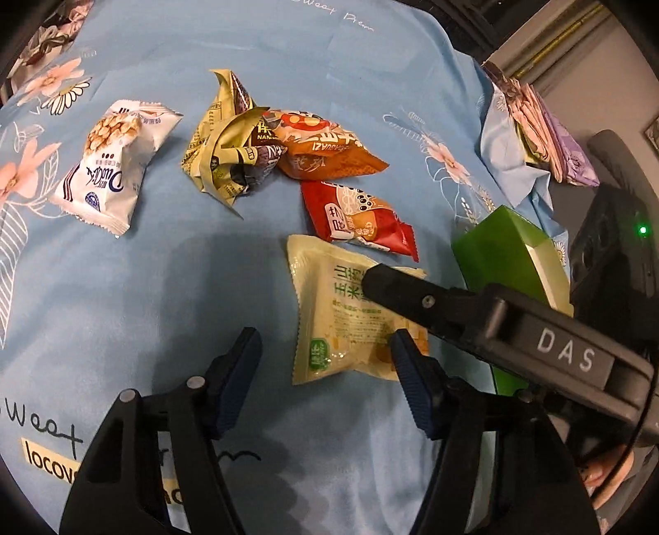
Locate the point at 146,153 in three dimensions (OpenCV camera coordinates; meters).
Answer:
(-0.110, -0.069, 0.109)

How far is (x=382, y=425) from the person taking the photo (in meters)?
0.121

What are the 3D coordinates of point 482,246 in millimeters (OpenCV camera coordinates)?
(141, -21, 205)

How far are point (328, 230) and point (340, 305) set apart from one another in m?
0.045

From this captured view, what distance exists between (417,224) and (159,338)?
0.220m

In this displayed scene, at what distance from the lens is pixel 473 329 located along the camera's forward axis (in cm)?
6.3

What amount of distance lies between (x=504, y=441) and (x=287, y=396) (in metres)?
0.096

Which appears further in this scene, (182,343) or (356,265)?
(356,265)

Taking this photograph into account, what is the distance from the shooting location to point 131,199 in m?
0.101

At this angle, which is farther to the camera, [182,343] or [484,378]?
[484,378]

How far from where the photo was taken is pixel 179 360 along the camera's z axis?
0.094 metres

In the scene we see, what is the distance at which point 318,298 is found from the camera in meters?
0.125

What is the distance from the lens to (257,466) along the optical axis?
8.5cm

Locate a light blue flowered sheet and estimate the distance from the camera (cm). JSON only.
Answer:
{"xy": [124, 309], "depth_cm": 9.0}

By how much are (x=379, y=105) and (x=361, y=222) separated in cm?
28.5

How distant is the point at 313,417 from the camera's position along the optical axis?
0.357 feet

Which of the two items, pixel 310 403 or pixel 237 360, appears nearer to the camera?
pixel 237 360

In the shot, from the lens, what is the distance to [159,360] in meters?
0.089
